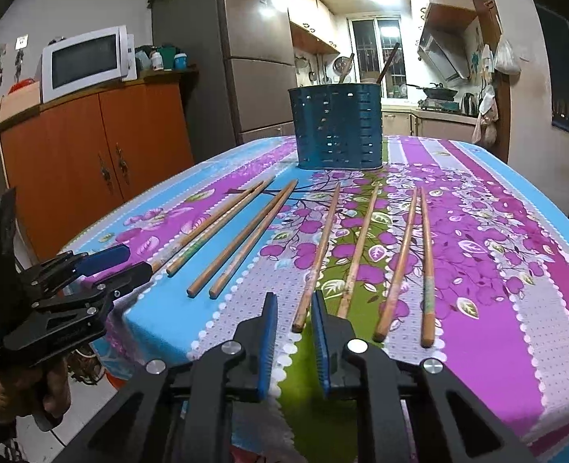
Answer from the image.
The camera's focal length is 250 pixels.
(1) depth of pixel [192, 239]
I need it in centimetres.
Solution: 24.4 centimetres
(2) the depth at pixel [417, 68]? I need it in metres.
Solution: 2.476 metres
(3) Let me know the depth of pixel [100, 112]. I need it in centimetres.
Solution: 62.7 centimetres
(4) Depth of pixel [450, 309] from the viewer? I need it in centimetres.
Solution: 11.9 centimetres
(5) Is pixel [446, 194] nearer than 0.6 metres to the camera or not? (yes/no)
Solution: yes
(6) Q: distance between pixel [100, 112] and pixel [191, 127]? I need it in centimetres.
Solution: 52.9 centimetres
